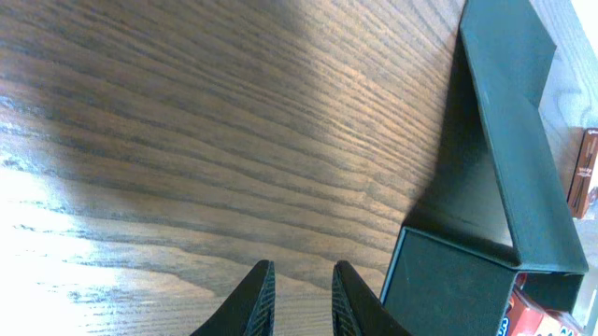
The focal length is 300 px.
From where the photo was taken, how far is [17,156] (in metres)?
0.103

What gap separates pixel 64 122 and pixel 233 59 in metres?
0.071

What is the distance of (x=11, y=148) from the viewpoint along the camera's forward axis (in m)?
0.102

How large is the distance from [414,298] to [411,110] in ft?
0.455

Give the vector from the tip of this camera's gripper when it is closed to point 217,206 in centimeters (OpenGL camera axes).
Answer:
(-4.0, 1.5, -5.3)

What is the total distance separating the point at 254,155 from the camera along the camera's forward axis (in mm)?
155

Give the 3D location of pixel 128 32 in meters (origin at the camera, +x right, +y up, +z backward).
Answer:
(-0.066, 0.052, -0.115)

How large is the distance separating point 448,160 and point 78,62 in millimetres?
263

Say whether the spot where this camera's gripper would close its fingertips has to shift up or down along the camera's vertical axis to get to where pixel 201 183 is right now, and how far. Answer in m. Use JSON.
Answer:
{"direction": "up", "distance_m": 0.027}

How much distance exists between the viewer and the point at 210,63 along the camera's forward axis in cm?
13.5

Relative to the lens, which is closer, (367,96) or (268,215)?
(268,215)

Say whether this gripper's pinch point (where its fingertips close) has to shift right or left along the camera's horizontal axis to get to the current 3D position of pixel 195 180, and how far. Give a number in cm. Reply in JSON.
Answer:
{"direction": "left", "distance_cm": 4.8}

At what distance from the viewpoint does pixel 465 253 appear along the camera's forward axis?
20.2 cm

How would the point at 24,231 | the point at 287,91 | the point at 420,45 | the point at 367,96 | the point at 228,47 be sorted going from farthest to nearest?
the point at 420,45, the point at 367,96, the point at 287,91, the point at 228,47, the point at 24,231

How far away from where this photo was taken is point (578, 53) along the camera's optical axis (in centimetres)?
41.4

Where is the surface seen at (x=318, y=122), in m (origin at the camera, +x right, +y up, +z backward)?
(0.010, 0.026, -0.175)

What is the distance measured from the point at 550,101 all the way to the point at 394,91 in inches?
12.35

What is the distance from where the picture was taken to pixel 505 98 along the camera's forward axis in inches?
10.45

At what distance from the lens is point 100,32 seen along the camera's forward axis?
0.361ft

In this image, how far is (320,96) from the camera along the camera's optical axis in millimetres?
173

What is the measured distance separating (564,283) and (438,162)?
7.25 inches

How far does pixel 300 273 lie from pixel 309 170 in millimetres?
65

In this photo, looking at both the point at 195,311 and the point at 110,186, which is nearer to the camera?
the point at 110,186

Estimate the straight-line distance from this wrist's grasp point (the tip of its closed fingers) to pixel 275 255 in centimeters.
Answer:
8.2

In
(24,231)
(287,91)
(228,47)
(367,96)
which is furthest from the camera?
(367,96)

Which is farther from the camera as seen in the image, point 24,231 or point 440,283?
point 440,283

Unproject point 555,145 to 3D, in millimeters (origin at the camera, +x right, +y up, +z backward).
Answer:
(361, 33, -426)
